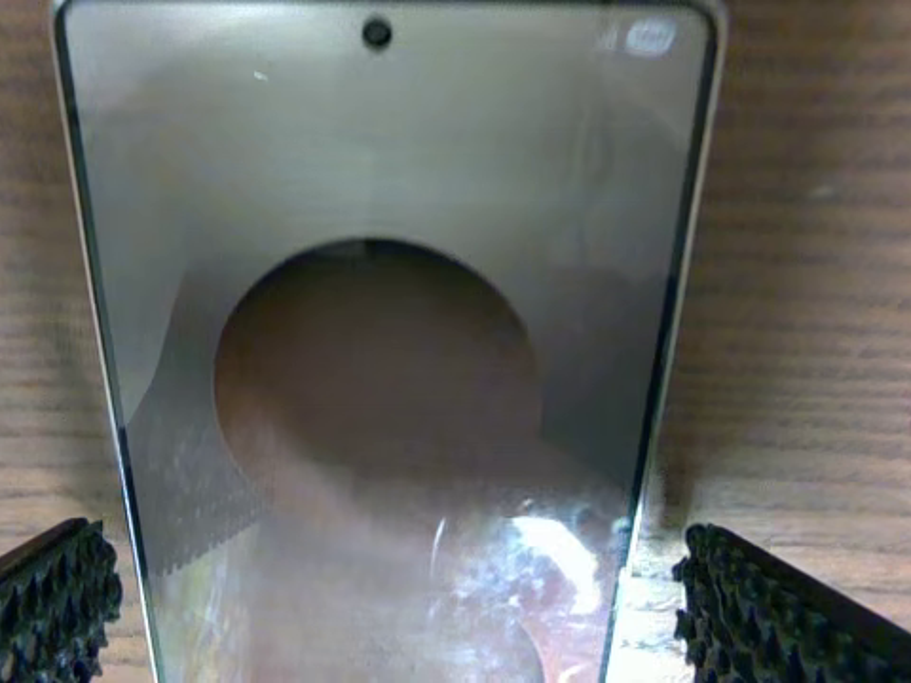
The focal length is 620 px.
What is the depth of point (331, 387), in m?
0.09
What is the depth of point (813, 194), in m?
0.08
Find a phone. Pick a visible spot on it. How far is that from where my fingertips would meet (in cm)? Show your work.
Where the fingertips would meet: pixel (404, 561), depth ~ 9.5 cm
Phone: pixel (388, 179), depth ~ 7.8 cm
Forward = object depth - fingertip depth = 7.8 - 9.5 = -1.7 cm
Right of the fingertips ~ -0.2 cm
Down from the fingertips ~ -5.4 cm
Total distance = sqrt(forward**2 + right**2 + down**2) = sqrt((-1.7)**2 + (-0.2)**2 + (-5.4)**2) = 5.7 cm
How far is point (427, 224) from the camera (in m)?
0.08
